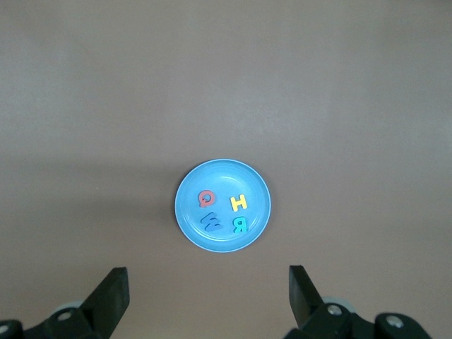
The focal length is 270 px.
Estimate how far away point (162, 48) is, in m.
0.535
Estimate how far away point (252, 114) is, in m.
0.561
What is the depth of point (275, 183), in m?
0.582
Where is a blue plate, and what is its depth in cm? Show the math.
Location: (222, 176)
Opposite edges: (174, 205), (271, 205)
Apparent size = 271 - 174 = 97 px
Real size: about 19.8 cm
Distance from the camera = focal length * real size / apparent size = 270 * 19.8 / 97 = 55.1 cm
